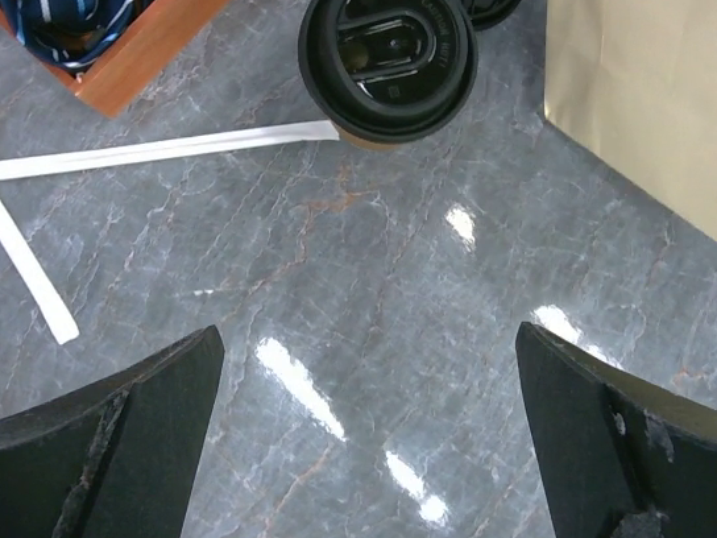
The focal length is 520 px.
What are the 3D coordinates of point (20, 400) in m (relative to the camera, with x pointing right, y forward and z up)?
(-0.223, 0.344, -0.087)

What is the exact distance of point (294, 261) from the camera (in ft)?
1.149

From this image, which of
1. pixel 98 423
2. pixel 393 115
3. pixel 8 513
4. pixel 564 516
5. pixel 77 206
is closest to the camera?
pixel 8 513

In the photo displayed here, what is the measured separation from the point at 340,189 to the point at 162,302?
141 millimetres

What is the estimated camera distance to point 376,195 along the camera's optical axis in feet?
1.154

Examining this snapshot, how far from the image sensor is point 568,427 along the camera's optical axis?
0.359ft

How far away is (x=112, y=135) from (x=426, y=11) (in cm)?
21.9

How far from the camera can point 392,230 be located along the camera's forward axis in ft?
1.158

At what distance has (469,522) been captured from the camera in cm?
36.1

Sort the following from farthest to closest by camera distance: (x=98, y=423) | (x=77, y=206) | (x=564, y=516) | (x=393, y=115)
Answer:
(x=77, y=206) → (x=393, y=115) → (x=564, y=516) → (x=98, y=423)

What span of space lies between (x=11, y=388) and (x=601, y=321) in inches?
15.95

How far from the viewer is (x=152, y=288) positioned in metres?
0.346

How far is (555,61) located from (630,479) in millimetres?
294

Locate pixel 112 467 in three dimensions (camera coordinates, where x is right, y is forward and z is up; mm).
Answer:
(-42, 88, -34)

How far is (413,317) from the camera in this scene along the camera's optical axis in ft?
1.165

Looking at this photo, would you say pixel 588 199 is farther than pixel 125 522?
Yes

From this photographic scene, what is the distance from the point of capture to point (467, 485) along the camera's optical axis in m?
0.360

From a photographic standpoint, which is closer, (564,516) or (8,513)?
(8,513)

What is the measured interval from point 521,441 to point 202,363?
293 millimetres

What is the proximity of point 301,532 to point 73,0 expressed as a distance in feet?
1.167

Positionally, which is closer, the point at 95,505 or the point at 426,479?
the point at 95,505

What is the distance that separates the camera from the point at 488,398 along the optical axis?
359mm

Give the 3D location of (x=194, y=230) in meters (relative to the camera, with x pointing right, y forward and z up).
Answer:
(-0.109, 0.346, 0.026)
